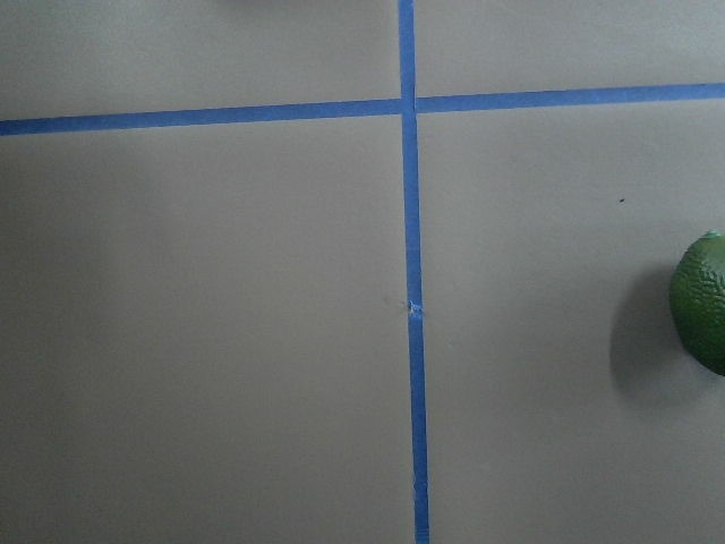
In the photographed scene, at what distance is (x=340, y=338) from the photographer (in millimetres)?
354

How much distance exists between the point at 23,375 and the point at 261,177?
21.6 centimetres

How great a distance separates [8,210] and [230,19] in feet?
0.647

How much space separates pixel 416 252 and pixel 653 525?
0.805ft

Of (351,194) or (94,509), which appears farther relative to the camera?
(94,509)

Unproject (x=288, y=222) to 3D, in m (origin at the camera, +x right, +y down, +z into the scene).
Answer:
(-0.050, -0.035, 0.350)

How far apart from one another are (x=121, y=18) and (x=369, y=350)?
0.272 meters

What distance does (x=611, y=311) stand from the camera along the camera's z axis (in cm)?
34.6

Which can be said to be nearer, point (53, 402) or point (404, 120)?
point (404, 120)

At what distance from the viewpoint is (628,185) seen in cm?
33.9

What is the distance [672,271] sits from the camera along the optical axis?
342 mm

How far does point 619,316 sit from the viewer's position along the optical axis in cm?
34.6

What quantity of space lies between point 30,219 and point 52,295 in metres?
0.053

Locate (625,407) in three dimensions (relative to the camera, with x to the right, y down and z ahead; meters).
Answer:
(0.175, 0.088, 0.350)

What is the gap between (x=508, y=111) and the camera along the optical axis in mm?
338

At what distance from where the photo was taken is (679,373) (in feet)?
1.138

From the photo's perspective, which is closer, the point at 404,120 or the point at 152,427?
the point at 404,120

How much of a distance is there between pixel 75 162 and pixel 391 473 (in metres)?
0.299

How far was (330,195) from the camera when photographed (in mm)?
347

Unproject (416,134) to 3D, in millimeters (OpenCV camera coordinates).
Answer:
(35, -91, 342)

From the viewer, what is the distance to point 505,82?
337mm
